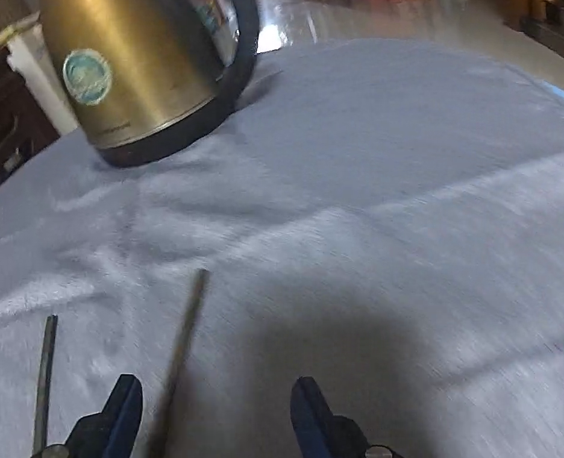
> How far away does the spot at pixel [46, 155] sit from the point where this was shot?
45.2 cm.
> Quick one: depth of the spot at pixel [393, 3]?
291.9 cm.
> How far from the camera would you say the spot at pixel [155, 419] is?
14.9 cm.
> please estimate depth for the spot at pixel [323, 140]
28.0 cm.
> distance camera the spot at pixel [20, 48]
111.4 cm.
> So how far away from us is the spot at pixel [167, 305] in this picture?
19.7 cm.
